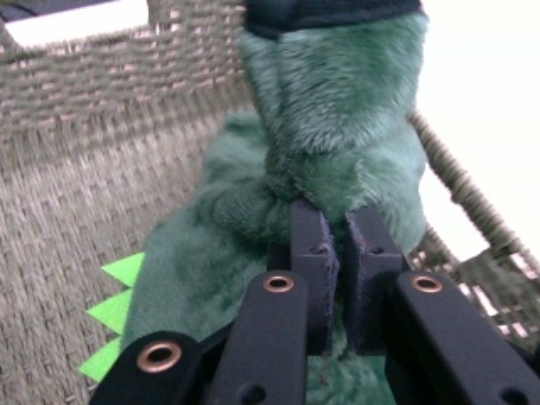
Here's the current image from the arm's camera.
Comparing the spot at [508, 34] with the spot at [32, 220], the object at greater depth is the spot at [508, 34].
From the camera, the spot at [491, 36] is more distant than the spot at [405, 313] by 0.345 m.
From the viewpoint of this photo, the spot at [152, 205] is 0.271 m away.
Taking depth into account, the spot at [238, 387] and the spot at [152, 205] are 0.237 m apart.
